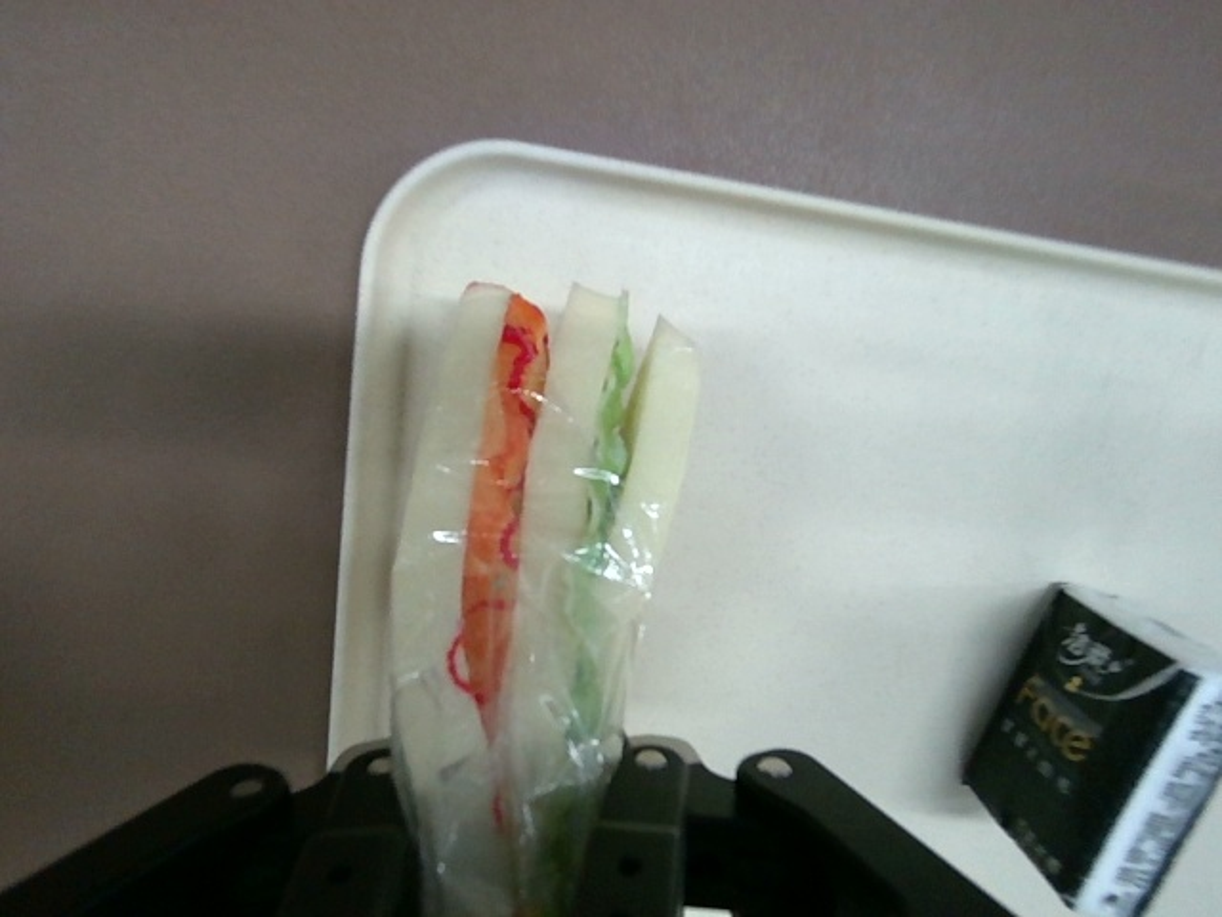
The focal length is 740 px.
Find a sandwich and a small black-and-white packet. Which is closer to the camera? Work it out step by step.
Sandwich: pixel (533, 574), depth ≈ 14.2 cm
Small black-and-white packet: pixel (1093, 765), depth ≈ 18.6 cm
Compare the depths: 14.2 < 18.6
Closer to the camera: sandwich
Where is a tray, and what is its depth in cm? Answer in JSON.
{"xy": [917, 438], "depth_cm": 21.3}
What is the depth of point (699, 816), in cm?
10.6
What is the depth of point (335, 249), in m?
0.194
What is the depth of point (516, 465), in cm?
14.9
